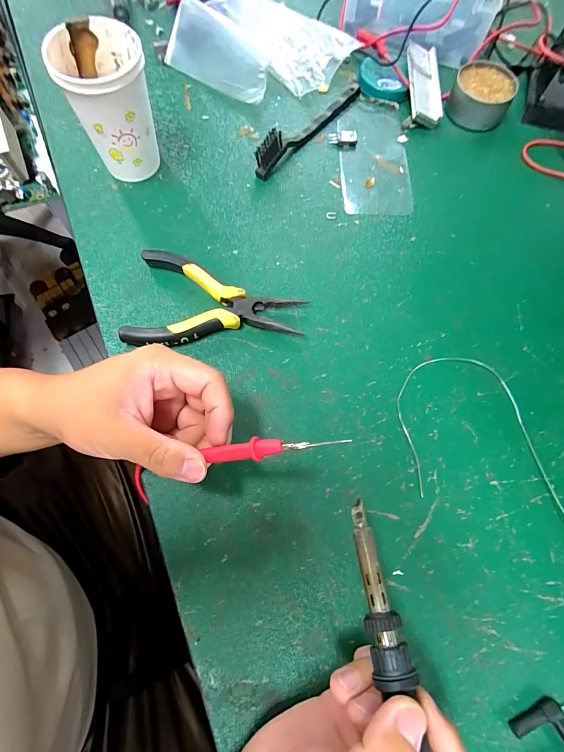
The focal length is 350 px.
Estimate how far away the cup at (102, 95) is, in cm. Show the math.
Edge pixels: (85, 17), (126, 183)
Actual span across the view: about 15.1 cm
Span in pixels = sqrt((126 - 85)^2 + (183 - 17)^2) = 171 px
Depth = focal length * actual span / span in pixels = 350 * 15.1 / 171 = 30.9 cm
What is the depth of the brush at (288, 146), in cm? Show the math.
Edge pixels: (256, 176), (358, 85)
Actual span across the view: about 13.9 cm
Span in pixels = sqrt((358 - 256)^2 + (176 - 85)^2) = 137 px
Depth = focal length * actual span / span in pixels = 350 * 13.9 / 137 = 35.5 cm
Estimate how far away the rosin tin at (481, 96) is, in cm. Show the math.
Edge pixels: (494, 62), (466, 130)
Actual span across the view: about 8.0 cm
Span in pixels = sqrt((494 - 466)^2 + (130 - 62)^2) = 74 px
Depth = focal length * actual span / span in pixels = 350 * 8.0 / 74 = 37.8 cm
